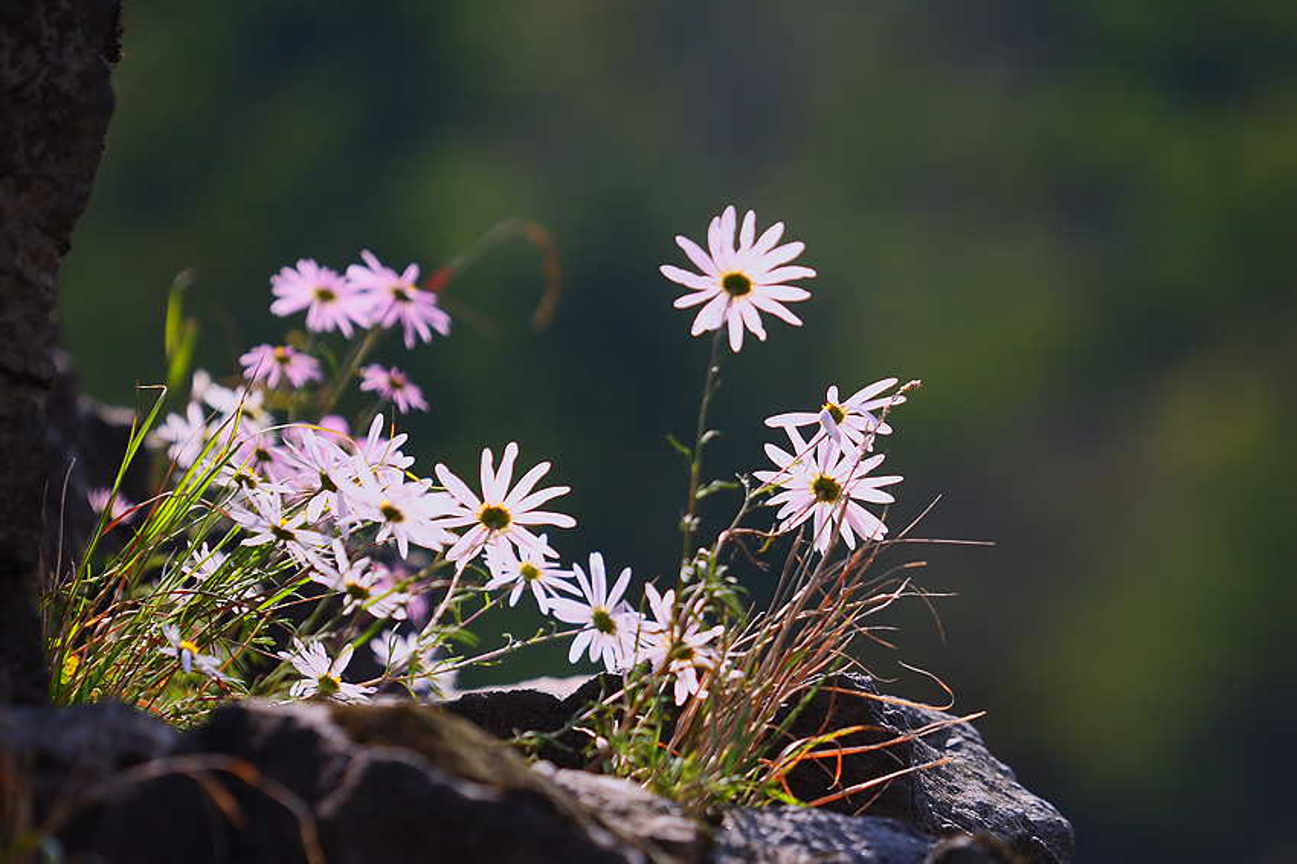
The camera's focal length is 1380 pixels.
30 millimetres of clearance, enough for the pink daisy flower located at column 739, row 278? no
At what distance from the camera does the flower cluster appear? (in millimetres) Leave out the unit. 482
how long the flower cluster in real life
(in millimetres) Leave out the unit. 285
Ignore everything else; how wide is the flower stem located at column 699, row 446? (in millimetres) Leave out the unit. 2
